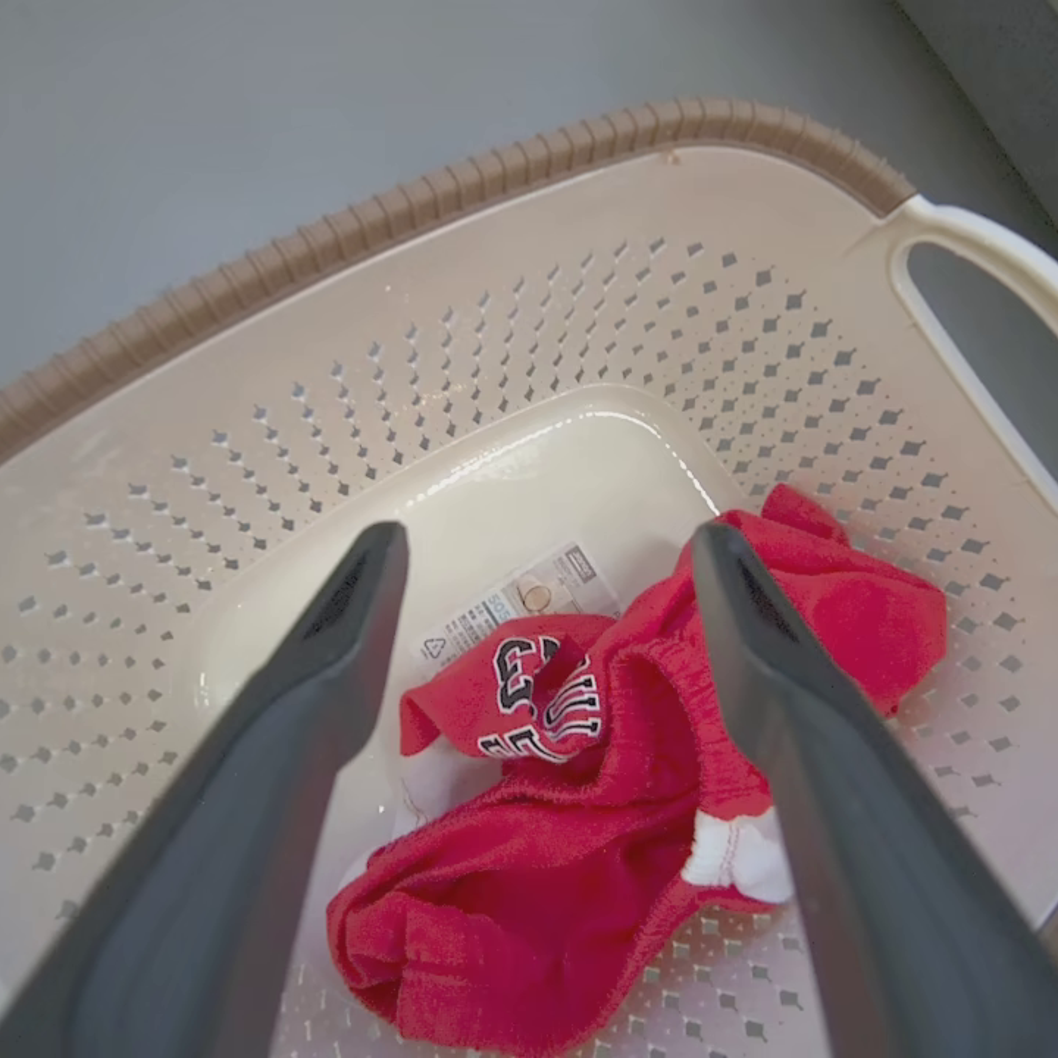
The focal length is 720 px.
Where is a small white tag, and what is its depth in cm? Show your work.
Position in the image: (562, 585)
Endpoints: (428, 631), (602, 577)
Span in the image = sqrt((602 - 428)^2 + (631 - 577)^2) = 182 px
Real span: about 7.7 cm
Depth = focal length * real span / span in the image = 720 * 7.7 / 182 = 30.5 cm
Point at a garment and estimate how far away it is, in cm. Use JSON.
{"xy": [503, 920], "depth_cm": 21.1}
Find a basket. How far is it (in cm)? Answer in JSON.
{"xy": [607, 332], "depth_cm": 26.2}
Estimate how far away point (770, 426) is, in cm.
27.4
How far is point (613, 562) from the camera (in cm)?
30.9
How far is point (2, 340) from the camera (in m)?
0.282
